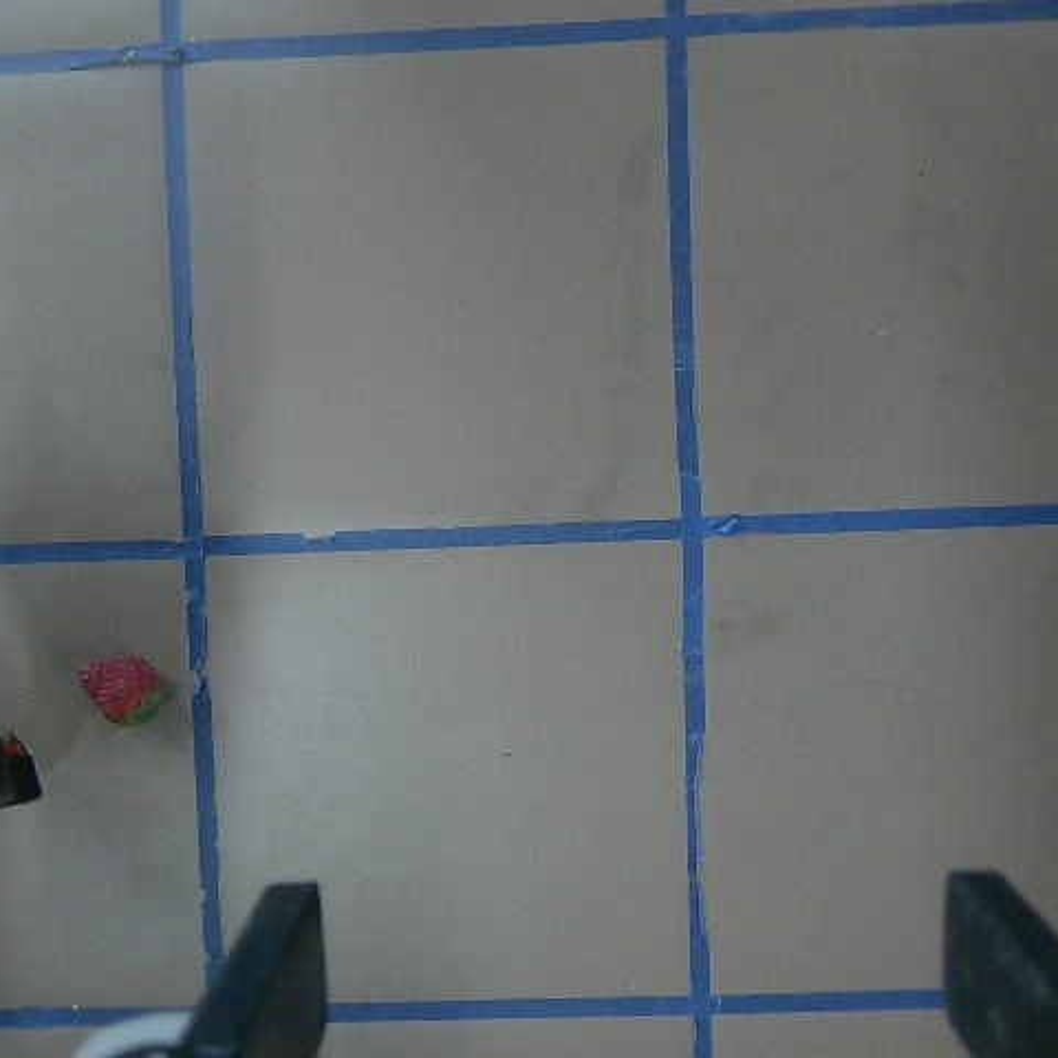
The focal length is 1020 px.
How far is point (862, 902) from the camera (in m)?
0.503
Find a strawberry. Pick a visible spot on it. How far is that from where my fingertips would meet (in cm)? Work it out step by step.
Where the fingertips would meet: at (627, 901), depth ~ 16.0 cm
Strawberry: at (128, 688), depth ~ 47.8 cm
Forward = object depth - fingertip depth = 47.8 - 16.0 = 31.8 cm
Right of the fingertips ~ -20.9 cm
Down from the fingertips ~ 1.5 cm
Straight-line distance = sqrt(forward**2 + right**2 + down**2) = sqrt(31.8**2 + (-20.9)**2 + 1.5**2) = 38.1 cm
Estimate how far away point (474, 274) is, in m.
0.490
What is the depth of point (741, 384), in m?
0.490
